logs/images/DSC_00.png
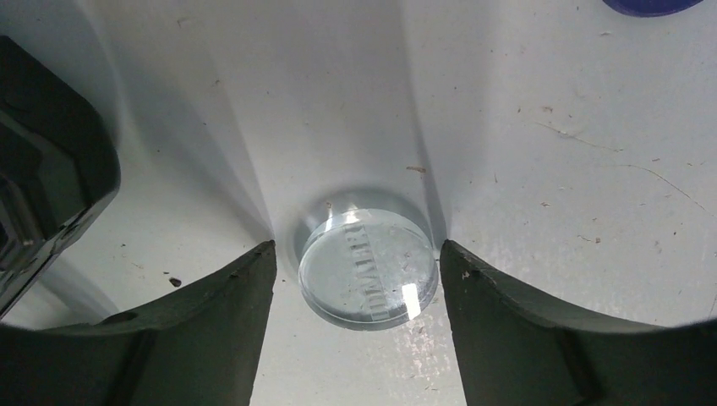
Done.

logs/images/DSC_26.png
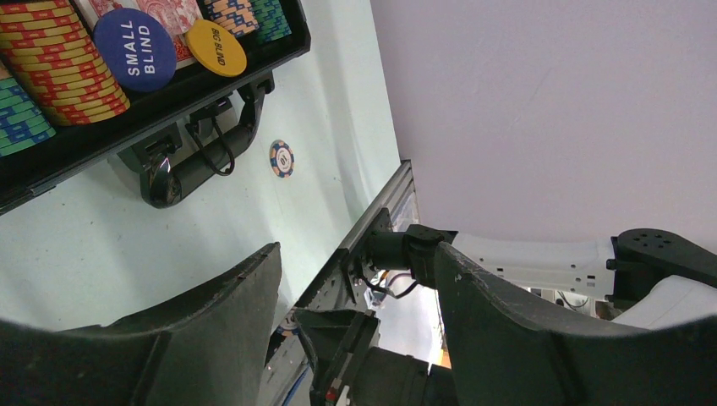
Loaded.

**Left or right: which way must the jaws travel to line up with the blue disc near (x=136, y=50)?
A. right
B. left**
B.

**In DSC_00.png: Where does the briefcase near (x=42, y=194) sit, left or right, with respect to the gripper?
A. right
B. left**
B.

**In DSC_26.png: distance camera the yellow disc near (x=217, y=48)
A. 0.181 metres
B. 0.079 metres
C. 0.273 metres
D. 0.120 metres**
C.

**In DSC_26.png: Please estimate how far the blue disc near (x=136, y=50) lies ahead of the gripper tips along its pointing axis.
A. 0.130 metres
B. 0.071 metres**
A.

